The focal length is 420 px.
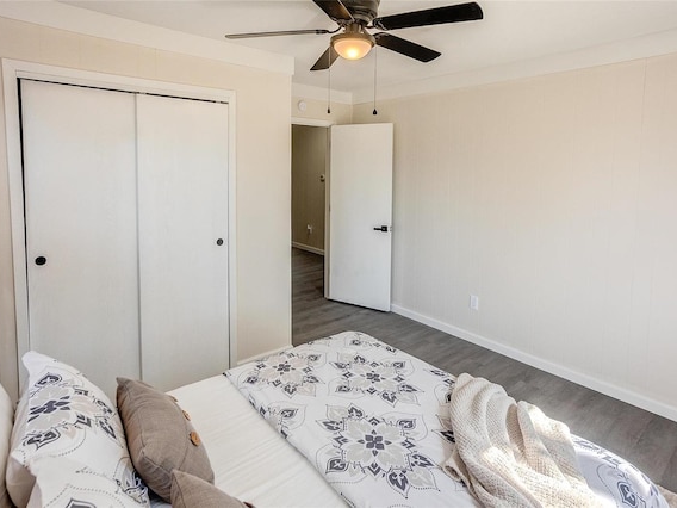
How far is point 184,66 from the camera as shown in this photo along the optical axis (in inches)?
111

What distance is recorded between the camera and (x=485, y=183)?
3663 mm

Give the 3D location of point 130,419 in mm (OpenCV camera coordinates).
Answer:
(-657, 522, 1351)

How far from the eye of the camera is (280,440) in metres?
1.59

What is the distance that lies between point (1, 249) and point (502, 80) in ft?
11.9

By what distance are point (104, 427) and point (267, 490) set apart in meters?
0.53

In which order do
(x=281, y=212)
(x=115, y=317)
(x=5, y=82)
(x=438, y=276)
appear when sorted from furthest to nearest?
1. (x=438, y=276)
2. (x=281, y=212)
3. (x=115, y=317)
4. (x=5, y=82)

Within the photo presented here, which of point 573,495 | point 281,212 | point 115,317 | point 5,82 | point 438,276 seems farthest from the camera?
point 438,276

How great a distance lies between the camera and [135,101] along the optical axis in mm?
2671

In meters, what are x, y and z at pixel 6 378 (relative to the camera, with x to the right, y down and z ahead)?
(-1.87, 0.70, 2.42)

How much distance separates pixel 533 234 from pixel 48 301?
11.1 ft

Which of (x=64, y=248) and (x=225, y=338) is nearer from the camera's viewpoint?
(x=64, y=248)

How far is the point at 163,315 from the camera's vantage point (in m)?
2.92

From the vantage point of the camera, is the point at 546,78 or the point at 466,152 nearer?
the point at 546,78

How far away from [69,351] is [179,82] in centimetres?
182

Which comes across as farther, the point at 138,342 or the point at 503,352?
the point at 503,352

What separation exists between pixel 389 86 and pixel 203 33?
212cm

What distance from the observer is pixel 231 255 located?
316 cm

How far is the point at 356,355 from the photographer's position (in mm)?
2249

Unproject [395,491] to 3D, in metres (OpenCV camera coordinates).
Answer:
(0.17, 0.73, 1.29)

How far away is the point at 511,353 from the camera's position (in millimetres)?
3590

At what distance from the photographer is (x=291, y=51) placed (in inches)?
124

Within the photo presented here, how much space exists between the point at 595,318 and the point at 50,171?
145 inches
